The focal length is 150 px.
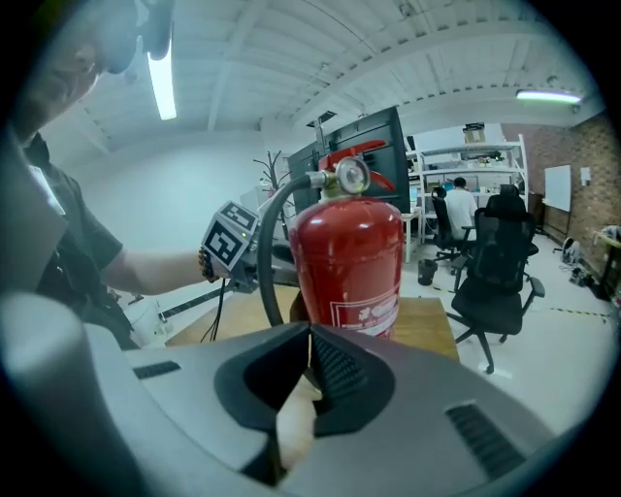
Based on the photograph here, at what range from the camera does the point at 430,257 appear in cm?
197.3

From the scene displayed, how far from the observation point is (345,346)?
0.072 metres

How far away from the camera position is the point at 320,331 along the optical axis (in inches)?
3.59

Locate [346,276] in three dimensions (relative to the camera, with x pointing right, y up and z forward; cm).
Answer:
(3.1, -2.4, 11.8)

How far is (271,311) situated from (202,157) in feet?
8.832

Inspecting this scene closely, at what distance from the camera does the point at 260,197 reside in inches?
70.68

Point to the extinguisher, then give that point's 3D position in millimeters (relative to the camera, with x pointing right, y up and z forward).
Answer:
(350, 262), at (32, -13, 113)

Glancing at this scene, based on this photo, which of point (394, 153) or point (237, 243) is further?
point (394, 153)

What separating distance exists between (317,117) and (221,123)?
82.59 inches

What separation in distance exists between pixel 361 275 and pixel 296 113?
10.753ft

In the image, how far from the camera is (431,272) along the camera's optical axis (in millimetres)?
1401

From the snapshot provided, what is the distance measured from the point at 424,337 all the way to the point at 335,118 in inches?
139.10

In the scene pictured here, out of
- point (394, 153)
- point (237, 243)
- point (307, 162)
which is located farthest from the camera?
point (307, 162)

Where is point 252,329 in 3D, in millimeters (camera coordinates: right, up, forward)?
(-218, -318, 497)

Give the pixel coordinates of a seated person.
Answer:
(456, 210)

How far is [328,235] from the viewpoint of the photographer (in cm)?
11.4

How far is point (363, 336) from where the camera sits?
0.080 metres

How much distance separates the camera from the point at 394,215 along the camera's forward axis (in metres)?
0.118

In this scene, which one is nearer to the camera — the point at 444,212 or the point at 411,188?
the point at 444,212
